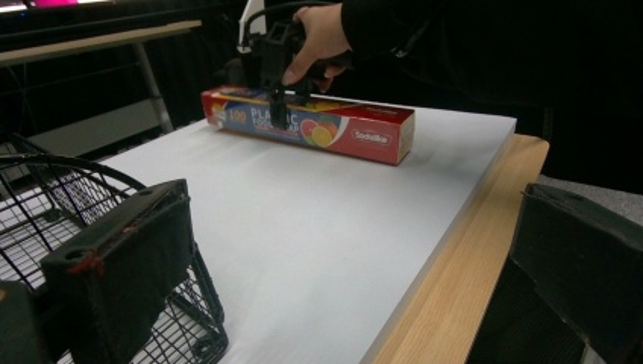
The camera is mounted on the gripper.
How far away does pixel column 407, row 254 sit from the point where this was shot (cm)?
27.4 cm
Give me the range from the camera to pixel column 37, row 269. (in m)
0.297 m
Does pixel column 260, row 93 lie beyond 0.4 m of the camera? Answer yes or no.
Yes
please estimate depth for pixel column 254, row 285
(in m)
0.260 m
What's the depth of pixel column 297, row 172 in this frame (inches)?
16.3 in
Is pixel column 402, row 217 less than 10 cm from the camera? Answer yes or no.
No
